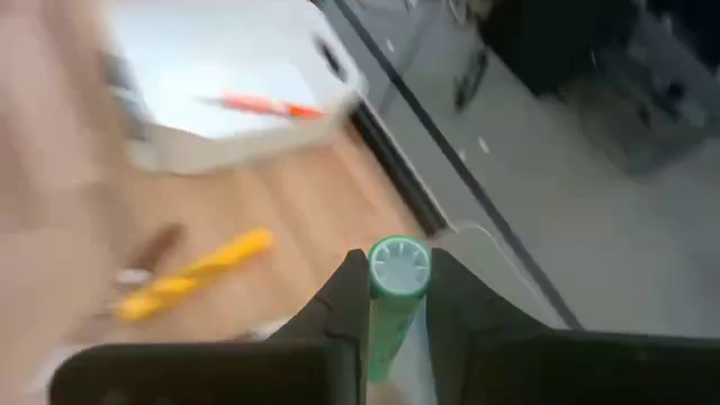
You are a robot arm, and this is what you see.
closest to lens, the point at 83,73 or the point at 564,232 - The point at 83,73
the point at 141,306 range from camera - 10 in
the point at 206,170 z distance from camera - 13 in
the point at 119,286-the point at 636,131 closer to camera - The point at 119,286
3D distance between the point at 119,286 and the point at 27,95 - 8 in
direct distance the point at 141,306–the point at 636,131 - 117 in
the point at 27,95 depth value - 12 in
